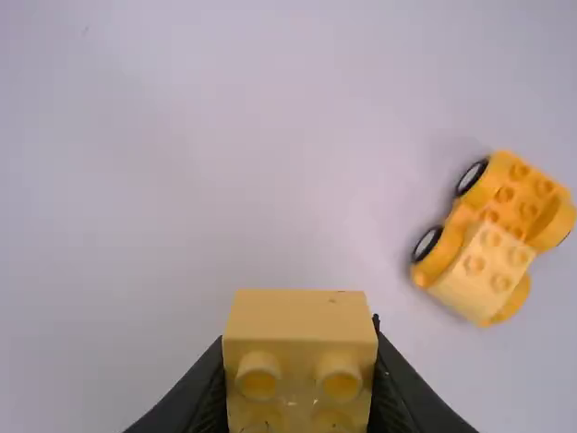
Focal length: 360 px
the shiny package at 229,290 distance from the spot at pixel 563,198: shiny package not visible
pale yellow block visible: yes
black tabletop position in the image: not in the image
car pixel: 529,201
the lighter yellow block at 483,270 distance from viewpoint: 0.183 metres
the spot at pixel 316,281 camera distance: 0.228 metres
